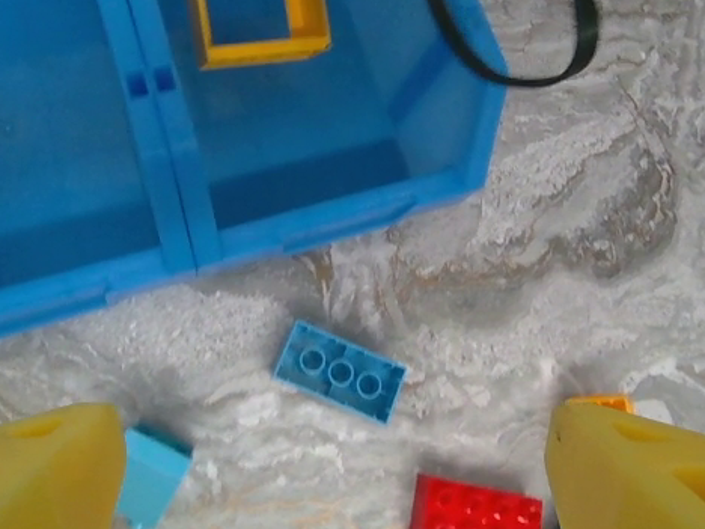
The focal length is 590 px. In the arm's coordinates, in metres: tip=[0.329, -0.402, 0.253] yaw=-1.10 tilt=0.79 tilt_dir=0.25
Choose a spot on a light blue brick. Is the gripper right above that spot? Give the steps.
Light blue brick: pixel (341, 371)
Spot straight below the gripper: (239, 419)
Error right in the picture ≈ 0.050 m
Error up in the picture ≈ 0.024 m
Picture right, in the arm's axes = (cos(yaw), sin(yaw)) = (cos(-1.10), sin(-1.10)) = (0.454, -0.891)
Picture up, in the arm's axes = (-sin(yaw), cos(yaw)) = (0.891, 0.454)
Move = error right · picture right + error up · picture up = 0.050 · (0.454, -0.891) + 0.024 · (0.891, 0.454) = (0.044, -0.034) m
Goal = tip + move = (0.329, -0.402) + (0.044, -0.034) = (0.373, -0.436) m
Length of the move = √(0.044² + (-0.034)²) = 0.056 m
Lined up (within 0.02 m)? 0.056 ≥ 0.02, so no
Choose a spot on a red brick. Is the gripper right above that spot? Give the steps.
Red brick: pixel (476, 516)
Spot straight below the gripper: (239, 419)
Error right in the picture ≈ 0.121 m
Error up in the picture ≈ -0.047 m
Picture right, in the arm's axes = (cos(yaw), sin(yaw)) = (cos(-1.10), sin(-1.10)) = (0.454, -0.891)
Picture up, in the arm's axes = (-sin(yaw), cos(yaw)) = (0.891, 0.454)
Move = error right · picture right + error up · picture up = 0.121 · (0.454, -0.891) + (-0.047) · (0.891, 0.454) = (0.013, -0.129) m
Goal = tip + move = (0.329, -0.402) + (0.013, -0.129) = (0.342, -0.531) m
Length of the move = √(0.013² + (-0.129)²) = 0.130 m
Lined up (within 0.02 m)? 0.130 ≥ 0.02, so no
